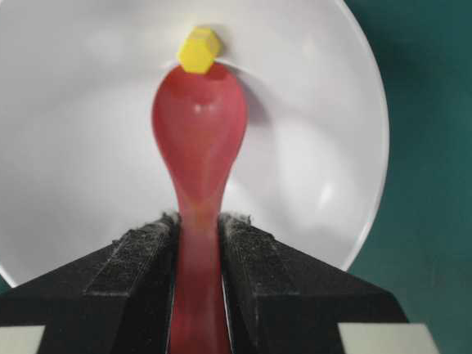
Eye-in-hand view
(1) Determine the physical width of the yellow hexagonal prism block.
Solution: 0.014m.
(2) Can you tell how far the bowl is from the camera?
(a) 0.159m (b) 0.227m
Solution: b
